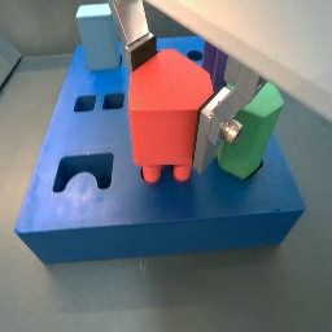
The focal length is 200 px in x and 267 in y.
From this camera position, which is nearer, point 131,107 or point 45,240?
point 131,107

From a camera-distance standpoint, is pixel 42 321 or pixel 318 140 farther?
pixel 318 140

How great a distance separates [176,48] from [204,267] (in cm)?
22.1

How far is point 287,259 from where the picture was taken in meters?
0.188

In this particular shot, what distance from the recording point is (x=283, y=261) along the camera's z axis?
18.8 centimetres

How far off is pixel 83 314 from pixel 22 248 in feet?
0.277

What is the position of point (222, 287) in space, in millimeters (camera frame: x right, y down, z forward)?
(53, 80, 178)

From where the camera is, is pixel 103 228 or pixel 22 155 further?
pixel 22 155

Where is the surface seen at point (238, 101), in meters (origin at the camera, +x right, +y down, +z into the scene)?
(0.038, -0.024, 0.102)

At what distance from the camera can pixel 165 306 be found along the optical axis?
0.171 metres

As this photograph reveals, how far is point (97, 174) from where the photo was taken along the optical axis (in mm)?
208

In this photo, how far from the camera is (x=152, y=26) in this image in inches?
14.63

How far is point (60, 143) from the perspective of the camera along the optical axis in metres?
0.198

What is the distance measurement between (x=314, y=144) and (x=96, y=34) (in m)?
0.292

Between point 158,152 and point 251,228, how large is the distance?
0.095m

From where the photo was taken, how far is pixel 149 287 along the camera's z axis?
179mm

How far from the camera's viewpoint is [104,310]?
0.171 m
